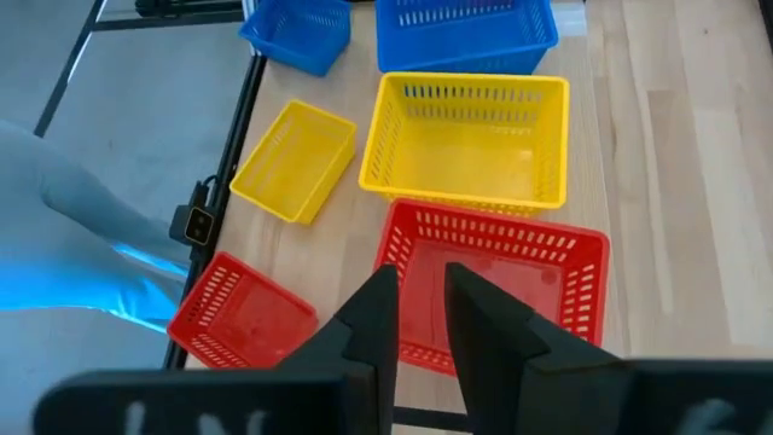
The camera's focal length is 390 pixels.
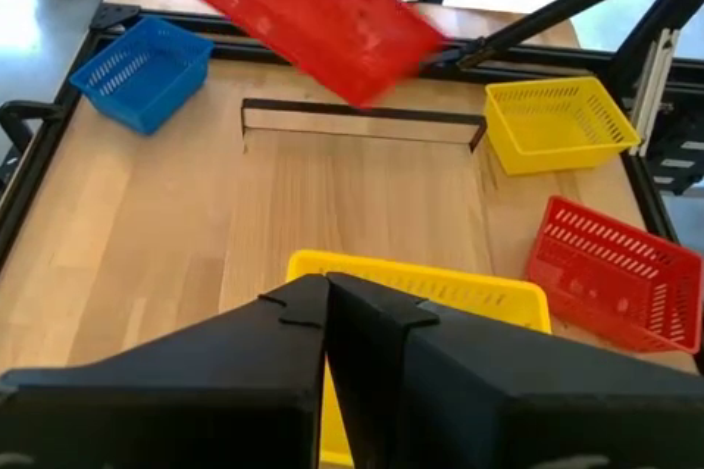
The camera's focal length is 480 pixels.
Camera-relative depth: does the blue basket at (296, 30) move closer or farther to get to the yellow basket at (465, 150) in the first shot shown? closer
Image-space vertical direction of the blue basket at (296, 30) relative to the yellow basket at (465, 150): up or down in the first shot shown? up
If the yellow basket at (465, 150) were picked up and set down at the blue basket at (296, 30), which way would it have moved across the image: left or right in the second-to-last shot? left
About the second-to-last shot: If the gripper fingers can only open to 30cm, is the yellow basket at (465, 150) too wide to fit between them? no
